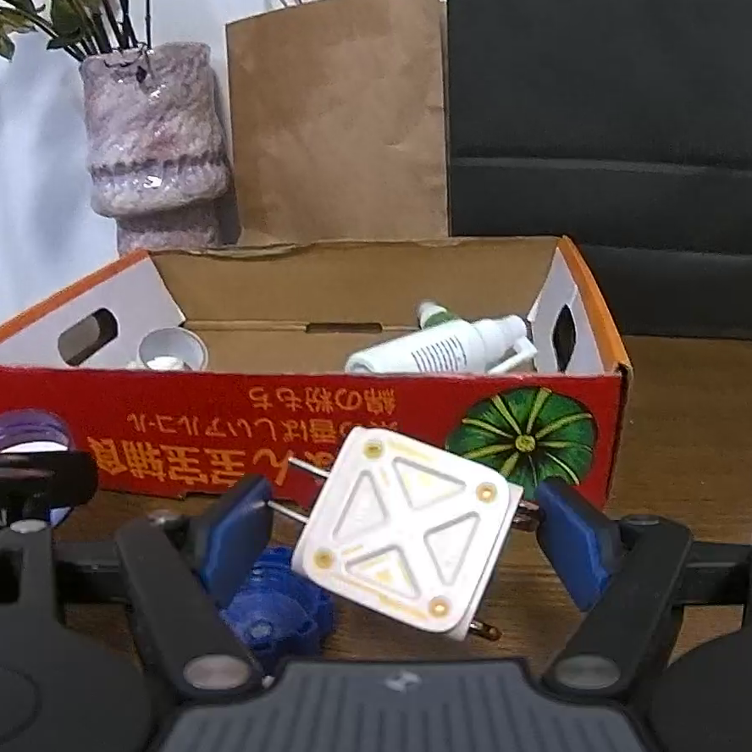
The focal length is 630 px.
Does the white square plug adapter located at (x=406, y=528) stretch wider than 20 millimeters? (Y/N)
Y.

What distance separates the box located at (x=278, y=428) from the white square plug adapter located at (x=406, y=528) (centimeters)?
It's about 14.0 centimeters.

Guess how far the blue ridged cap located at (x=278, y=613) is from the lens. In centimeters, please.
That's 19.9 centimeters.

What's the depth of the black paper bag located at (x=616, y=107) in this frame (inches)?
The depth is 15.7 inches.

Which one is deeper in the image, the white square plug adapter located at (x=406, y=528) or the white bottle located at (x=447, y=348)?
That's the white bottle.

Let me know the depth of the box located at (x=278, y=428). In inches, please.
Somewhere near 9.9 inches.

